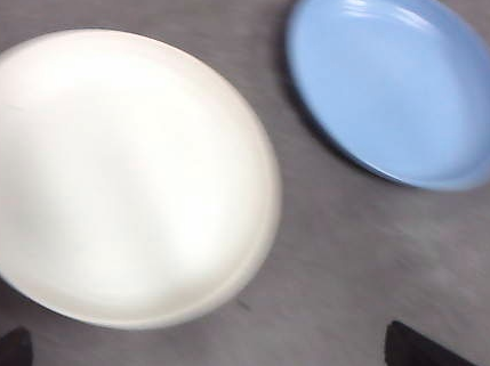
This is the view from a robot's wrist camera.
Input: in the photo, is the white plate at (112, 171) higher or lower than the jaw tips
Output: The white plate at (112, 171) is higher in the photo.
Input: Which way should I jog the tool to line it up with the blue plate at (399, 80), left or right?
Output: That's right.
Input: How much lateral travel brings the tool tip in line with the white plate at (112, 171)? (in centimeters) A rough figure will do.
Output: About 7 centimeters to the left.
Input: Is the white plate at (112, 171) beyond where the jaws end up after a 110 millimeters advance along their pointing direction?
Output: yep
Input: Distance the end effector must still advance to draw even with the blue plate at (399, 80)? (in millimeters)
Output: About 360 millimeters along the axis.
